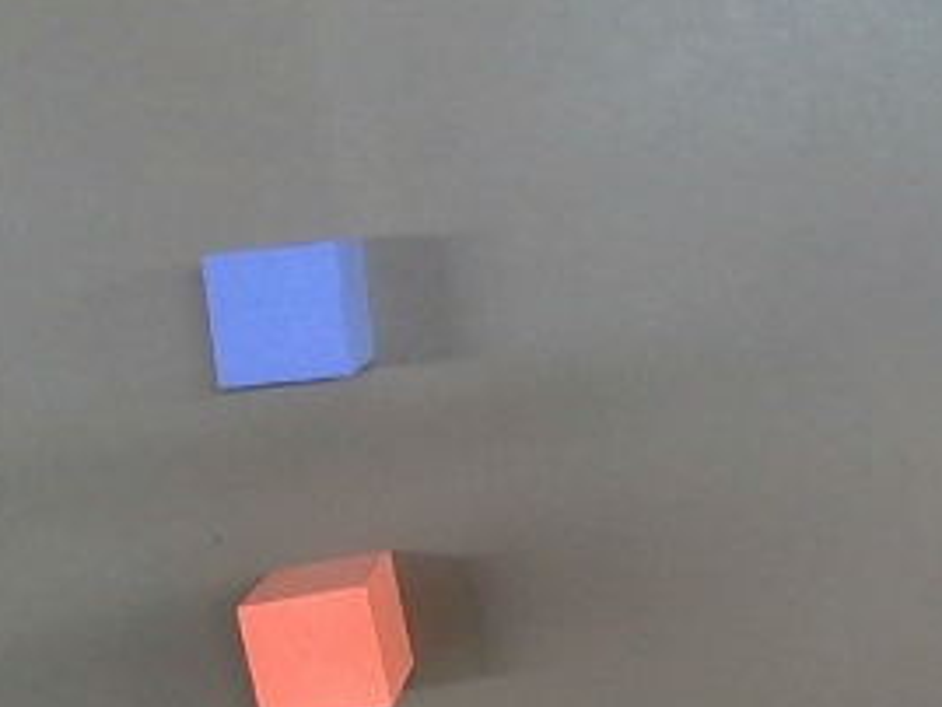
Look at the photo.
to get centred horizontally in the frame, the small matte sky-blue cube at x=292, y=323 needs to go right.
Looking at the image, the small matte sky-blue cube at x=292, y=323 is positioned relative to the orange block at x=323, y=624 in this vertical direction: up.
